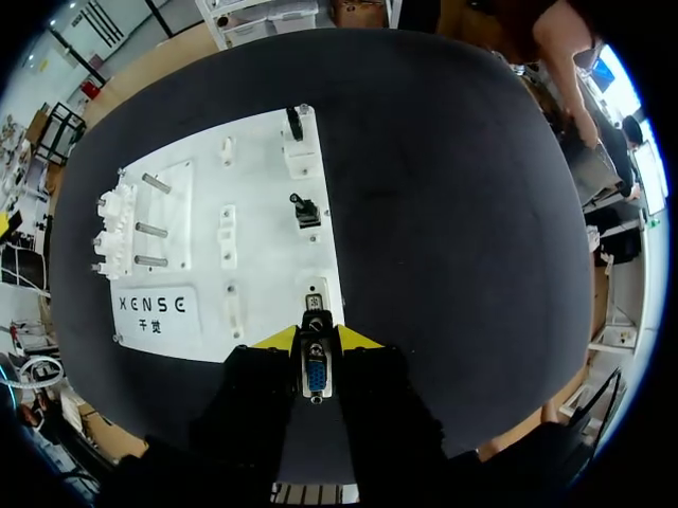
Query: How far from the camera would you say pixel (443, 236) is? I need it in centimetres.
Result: 19.4 centimetres
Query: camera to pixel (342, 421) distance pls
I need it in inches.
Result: 6.7 inches
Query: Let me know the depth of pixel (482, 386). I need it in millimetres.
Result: 168 millimetres
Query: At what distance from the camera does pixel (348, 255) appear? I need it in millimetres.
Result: 195 millimetres
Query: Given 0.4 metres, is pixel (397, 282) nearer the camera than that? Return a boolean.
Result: True
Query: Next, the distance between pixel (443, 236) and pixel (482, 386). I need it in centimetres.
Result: 18.1 centimetres
